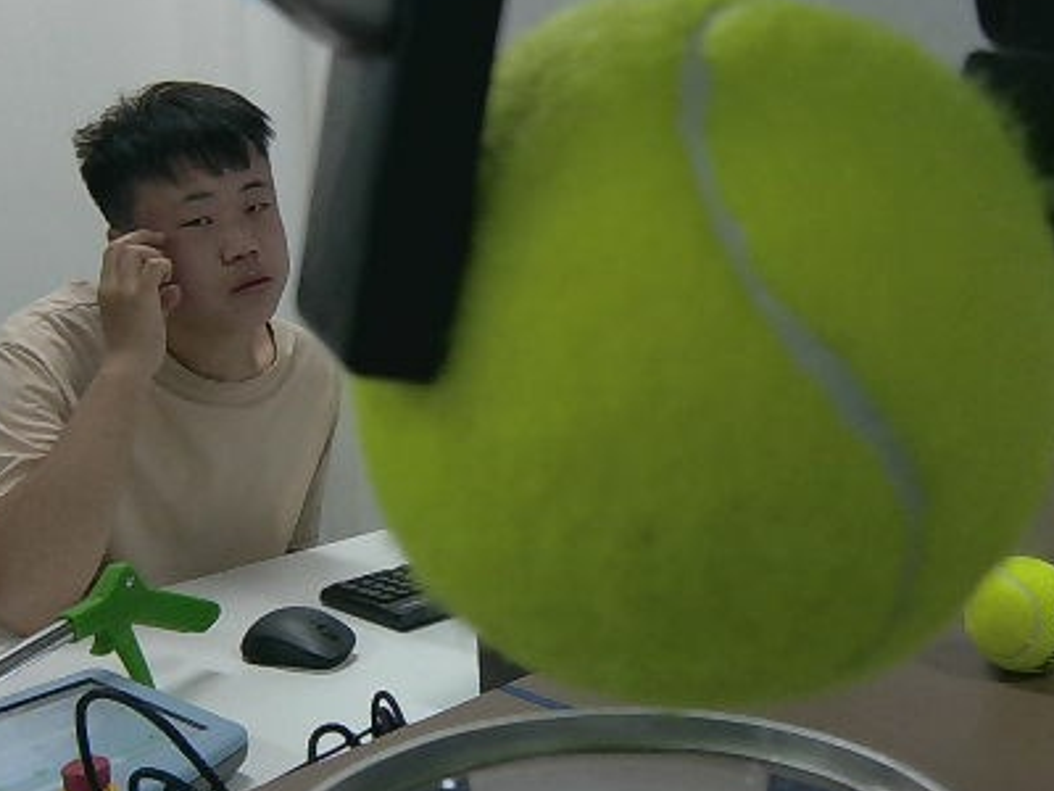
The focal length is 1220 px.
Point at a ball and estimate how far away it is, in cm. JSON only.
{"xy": [728, 439], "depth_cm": 12.1}
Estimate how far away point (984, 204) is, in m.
0.126
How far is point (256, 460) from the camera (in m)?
1.431
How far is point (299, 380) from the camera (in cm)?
146.8
